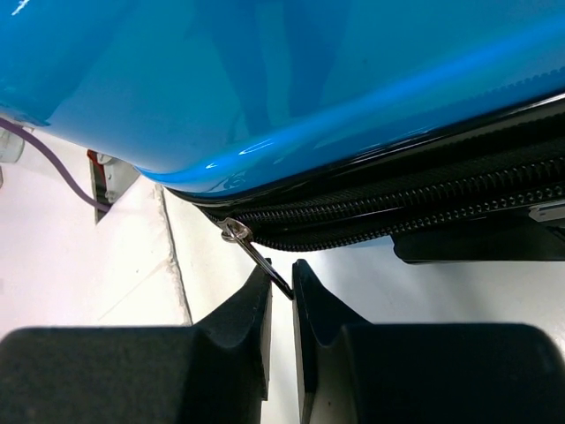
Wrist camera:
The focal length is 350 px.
Distance of the point at [297, 108] relative to the point at [380, 259]? Answer in millimetres. Roughly is fine. 161 mm
I wonder if the point at [144, 321] is further away from the camera than the point at [32, 107]. True or false? True
How far off is the point at [380, 259] from whoever took this picture? Answer in millimetres. Roughly is fine. 217 mm
Give me the depth of the point at [297, 108]. Answer in millimetres. Roughly is fine. 75 mm
Tell me whether the point at [76, 89] is closer to the camera than the point at [424, 293]. True or false? True
Looking at this photo, what's the depth of the point at [131, 92]? Answer in millimetres. Roughly is fine. 69 mm
